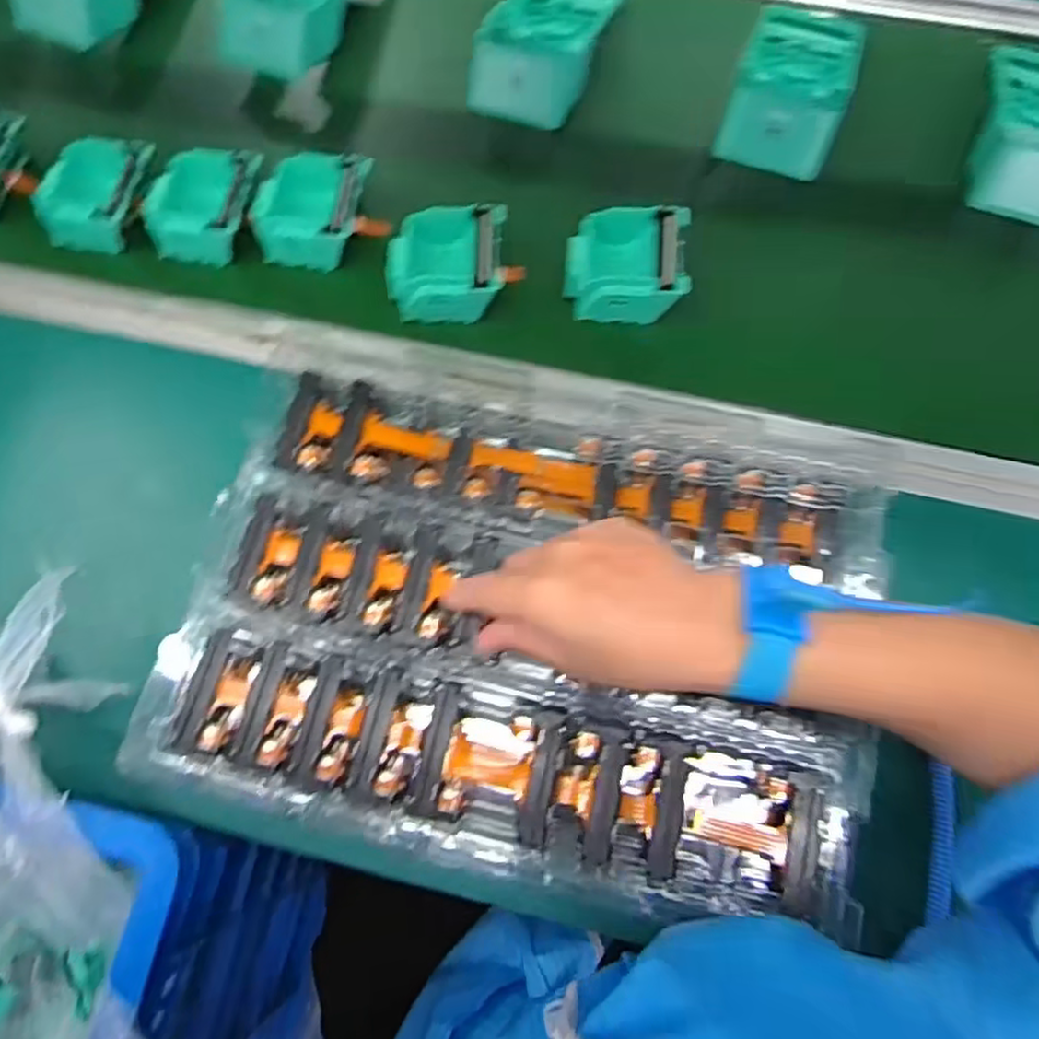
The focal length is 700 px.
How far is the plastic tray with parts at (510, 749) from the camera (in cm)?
40.4
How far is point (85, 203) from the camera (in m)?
0.52
